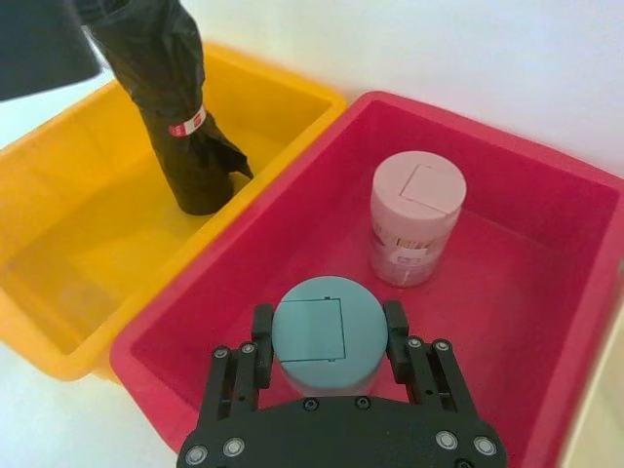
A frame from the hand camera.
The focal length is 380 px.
[request] depth from camera for the point at x=53, y=285
Measure in cm. Leave out the unit.
[reply] 27.7
[request] depth from camera for the point at x=357, y=370
Measure in cm. Leave out the unit.
[reply] 15.0
[request] depth from camera for the point at x=152, y=296
Measure in cm. Leave out the unit.
[reply] 19.0
